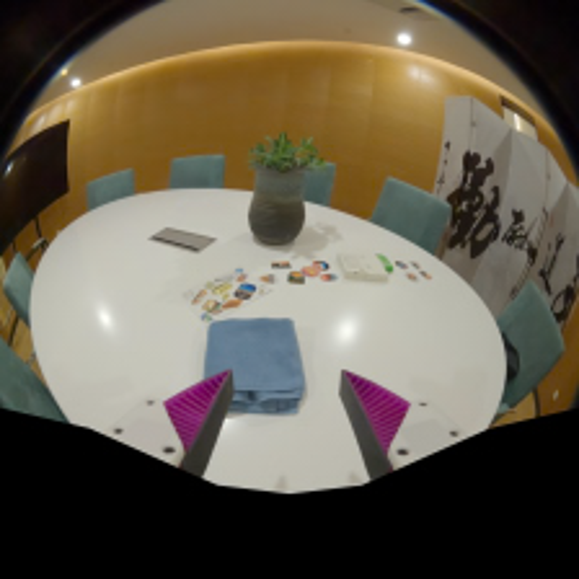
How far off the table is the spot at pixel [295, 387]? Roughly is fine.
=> 3 centimetres
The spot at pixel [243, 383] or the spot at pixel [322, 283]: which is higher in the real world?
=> The spot at pixel [243, 383]
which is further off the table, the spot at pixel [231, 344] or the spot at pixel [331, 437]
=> The spot at pixel [231, 344]
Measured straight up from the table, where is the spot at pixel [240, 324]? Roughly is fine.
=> 4 centimetres
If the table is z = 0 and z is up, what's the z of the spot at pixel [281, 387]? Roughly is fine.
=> 3 centimetres
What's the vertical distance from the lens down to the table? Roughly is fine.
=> 39 centimetres
